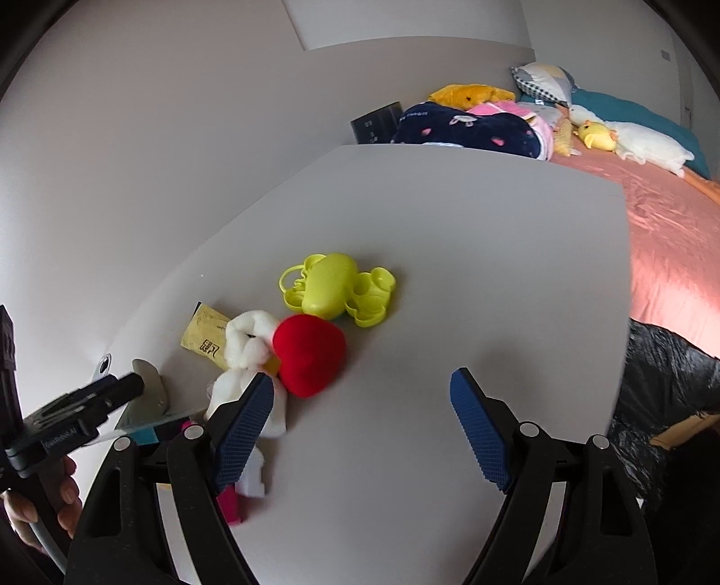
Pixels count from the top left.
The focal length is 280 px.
I'm trying to tell which is farther from the camera, the spot at pixel (x=461, y=142) or the spot at pixel (x=136, y=412). Reply in plain English.
It would be the spot at pixel (x=461, y=142).
Can you estimate how far the spot at pixel (x=535, y=296) is from the spot at pixel (x=173, y=164) in cm? Reply in plain English.
approx 45.1 cm
From the camera, how far is the spot at pixel (x=173, y=164) in cm? Reply in plain English.
29.2 cm from the camera.
Estimate depth: the spot at pixel (x=535, y=296). Give it in cm. Reply in plain English.
Close to 15.7 cm.
Pick the farther one: the spot at pixel (x=577, y=254) or the spot at pixel (x=451, y=472). Reply in plain English.
The farther one is the spot at pixel (x=577, y=254).
